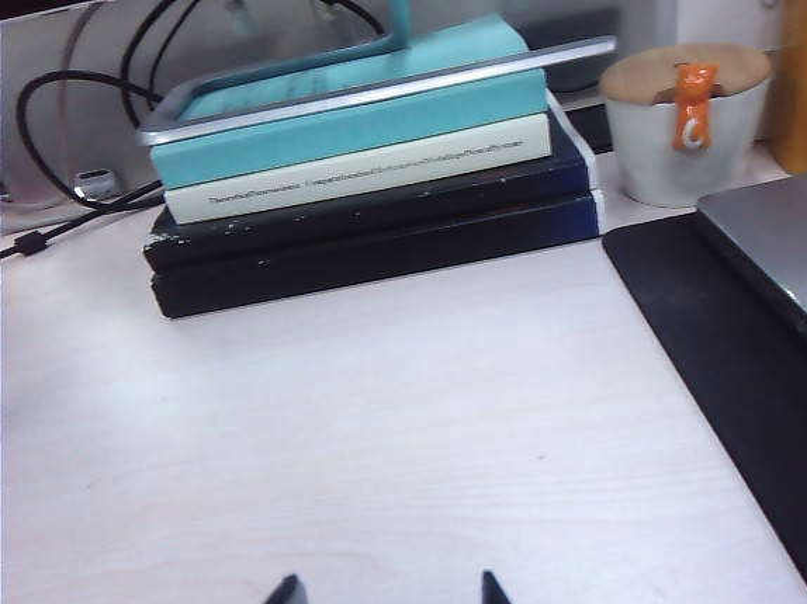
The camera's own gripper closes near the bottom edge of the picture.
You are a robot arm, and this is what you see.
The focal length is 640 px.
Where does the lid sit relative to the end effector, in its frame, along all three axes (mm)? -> right: 116mm, up: 9mm and forward: 367mm
